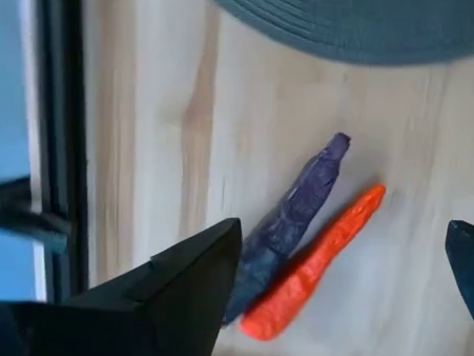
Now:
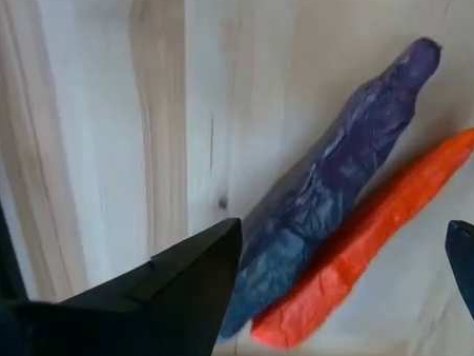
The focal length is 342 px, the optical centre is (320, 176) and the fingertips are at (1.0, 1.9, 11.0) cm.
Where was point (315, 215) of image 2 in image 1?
[281, 236]
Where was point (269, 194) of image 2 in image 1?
[256, 226]
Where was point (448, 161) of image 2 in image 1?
[368, 204]
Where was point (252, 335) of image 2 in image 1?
[242, 327]
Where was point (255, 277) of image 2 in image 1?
[244, 277]
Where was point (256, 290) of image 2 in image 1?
[245, 288]
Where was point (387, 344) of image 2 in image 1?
[345, 354]
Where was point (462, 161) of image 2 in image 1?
[377, 205]
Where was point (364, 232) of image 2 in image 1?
[315, 251]
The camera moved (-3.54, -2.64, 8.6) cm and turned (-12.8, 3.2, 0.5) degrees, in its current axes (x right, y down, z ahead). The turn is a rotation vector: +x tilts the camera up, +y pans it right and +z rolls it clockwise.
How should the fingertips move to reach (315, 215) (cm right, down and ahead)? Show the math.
In image 1: (281, 236)
Lens distortion: small
Without the rotation = (281, 236) rotated by (12.8, -3.2, -0.5) degrees = (262, 160)
Shift in y = 160 - 215 = -55 px
Pixels from centre = 160 - 176 = -16 px
Depth = (focal length * move down - pixels from centre * move ahead) / shift = (342 * (-2.64) - (-16) * 8.6) / (-55) = (-902.88 - (-137.6)) / (-55) = -765.28 / (-55) = 13.9 cm
Right of the camera = (x - centre x) * depth / focal length = (315 - 320) * 13.9 / 342 = -0.2 cm
Down from the camera = (y - centre y) * depth / focal length = (215 - 176) * 13.9 / 342 = 1.6 cm
Offset = (right, down, depth) - fingertips = (-0.2, 1.6, 13.9) - (1.0, 1.9, 11.0) = (-1.2, -0.3, 2.9) cm
Would the fingertips close on that exact spot? no
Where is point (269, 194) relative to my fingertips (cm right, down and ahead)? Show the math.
In image 1: (256, 226)
Lens distortion: small
Without the rotation = (256, 226) rotated by (12.8, -3.2, -0.5) degrees = (237, 150)
Shift in y = 150 - 194 = -44 px
Pixels from centre = 150 - 176 = -26 px
Depth = (focal length * move down - pixels from centre * move ahead) / shift = (342 * (-2.64) - (-26) * 8.6) / (-44) = (-902.88 - (-223.6)) / (-44) = -679.28 / (-44) = 15.4 cm
Right of the camera = (x - centre x) * depth / focal length = (269 - 320) * 15.4 / 342 = -2.3 cm
Down from the camera = (y - centre y) * depth / focal length = (194 - 176) * 15.4 / 342 = 0.8 cm
Offset = (right, down, depth) - fingertips = (-2.3, 0.8, 15.4) - (1.0, 1.9, 11.0) = (-3.3, -1.1, 4.4) cm
Would the fingertips close on that exact spot? no
